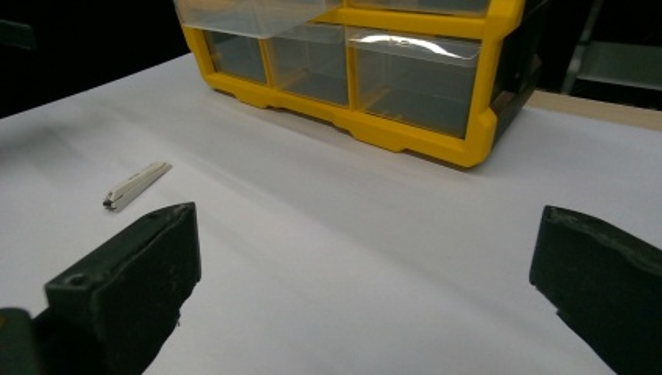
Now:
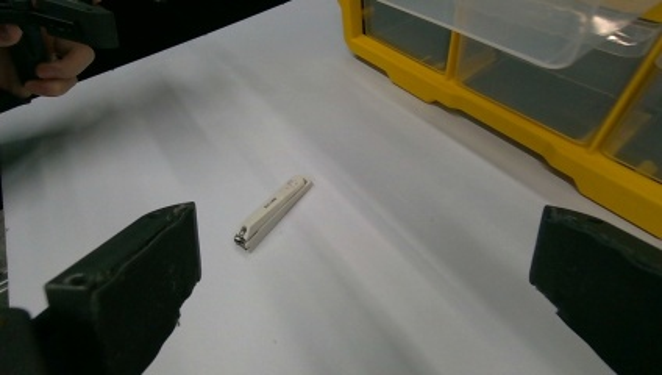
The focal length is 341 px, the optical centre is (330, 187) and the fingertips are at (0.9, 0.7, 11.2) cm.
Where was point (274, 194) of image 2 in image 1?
[137, 172]
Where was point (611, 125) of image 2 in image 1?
[352, 91]
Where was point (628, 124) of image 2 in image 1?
[372, 93]
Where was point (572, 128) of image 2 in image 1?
[342, 100]
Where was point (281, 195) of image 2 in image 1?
[143, 171]
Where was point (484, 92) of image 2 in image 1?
[293, 92]
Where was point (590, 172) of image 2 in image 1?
[354, 122]
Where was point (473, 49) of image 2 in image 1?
[284, 68]
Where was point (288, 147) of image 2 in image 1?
[154, 149]
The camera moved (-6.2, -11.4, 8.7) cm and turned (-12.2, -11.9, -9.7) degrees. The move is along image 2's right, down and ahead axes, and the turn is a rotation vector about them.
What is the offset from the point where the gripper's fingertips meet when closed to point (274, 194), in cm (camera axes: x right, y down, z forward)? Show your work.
Same point in image 1: (137, 172)
Lens distortion: small
Corrected for the turn = (137, 172) rotated by (12.2, 11.9, 9.7) degrees = (227, 77)
Shift in y = 77 - 194 = -117 px
Pixels from centre = 77 - 187 = -110 px
Depth = (focal length · move down - pixels from centre · move ahead) / shift = (341 · (-11.4) - (-110) · 8.7) / (-117) = (-3887.4 - (-957)) / (-117) = -2930.4 / (-117) = 25.0 cm
Right of the camera = (x - centre x) · depth / focal length = (274 - 330) · 25.0 / 341 = -4.1 cm
Down from the camera = (y - centre y) · depth / focal length = (194 - 187) · 25.0 / 341 = 0.5 cm
Offset = (right, down, depth) - fingertips = (-4.1, 0.5, 25.0) - (0.9, 0.7, 11.2) = (-5.0, -0.2, 13.8) cm
Between the fingers? no
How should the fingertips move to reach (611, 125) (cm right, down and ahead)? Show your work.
Same point in image 1: (352, 91)
Lens distortion: small
Corrected for the turn = (352, 91) rotated by (12.2, 11.9, 9.7) degrees = (456, 13)
Shift in x = 456 - 611 = -155 px
Pixels from centre = 456 - 330 = 126 px
Depth = (focal length · move right - pixels from centre · move ahead) / shift = (341 · (-6.2) - 126 · 8.7) / (-155) = (-2114.2 - 1096.2) / (-155) = -3210.4 / (-155) = 20.7 cm
Right of the camera ≈ 17.3 cm
Down from the camera ≈ -3.8 cm
Offset = (right, down, depth) - fingertips = (17.3, -3.8, 20.7) - (0.9, 0.7, 11.2) = (16.4, -4.5, 9.5) cm
Between the fingers? no
